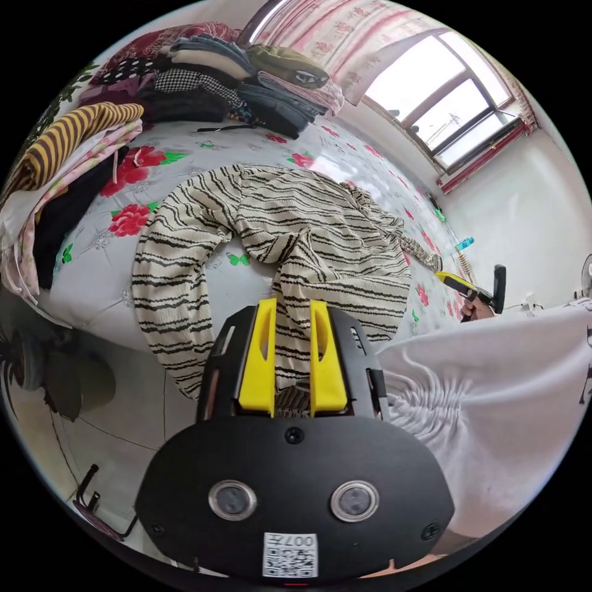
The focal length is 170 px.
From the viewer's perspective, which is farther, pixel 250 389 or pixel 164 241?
pixel 164 241

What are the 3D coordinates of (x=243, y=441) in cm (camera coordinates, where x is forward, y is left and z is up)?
(4.3, 1.8, -4.5)

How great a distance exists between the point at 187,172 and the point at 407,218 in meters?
1.047

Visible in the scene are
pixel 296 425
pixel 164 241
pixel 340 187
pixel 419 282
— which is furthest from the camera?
pixel 419 282

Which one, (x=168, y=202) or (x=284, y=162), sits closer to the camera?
(x=168, y=202)

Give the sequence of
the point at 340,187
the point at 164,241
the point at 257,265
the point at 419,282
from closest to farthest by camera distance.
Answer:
1. the point at 164,241
2. the point at 257,265
3. the point at 340,187
4. the point at 419,282

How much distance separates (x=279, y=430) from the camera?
0.047 meters

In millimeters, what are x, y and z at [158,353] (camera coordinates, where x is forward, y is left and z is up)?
(192, 198, -74)

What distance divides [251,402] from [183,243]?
246 millimetres

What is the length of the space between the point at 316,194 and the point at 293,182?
6.8cm

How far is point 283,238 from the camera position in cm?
29.9

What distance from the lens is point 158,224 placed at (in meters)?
0.191

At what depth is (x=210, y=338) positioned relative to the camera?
220mm

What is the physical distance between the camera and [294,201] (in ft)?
1.181

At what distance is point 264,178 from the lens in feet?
1.200

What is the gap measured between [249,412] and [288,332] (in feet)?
0.600

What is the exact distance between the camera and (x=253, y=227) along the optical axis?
302mm

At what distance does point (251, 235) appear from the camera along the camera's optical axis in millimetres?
294

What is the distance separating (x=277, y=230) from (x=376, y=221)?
372 mm

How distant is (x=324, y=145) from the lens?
0.705 m

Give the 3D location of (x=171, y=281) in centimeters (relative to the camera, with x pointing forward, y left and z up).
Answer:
(20.2, 17.6, 2.7)

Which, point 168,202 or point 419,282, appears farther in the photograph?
point 419,282

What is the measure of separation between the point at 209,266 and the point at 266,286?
0.100m
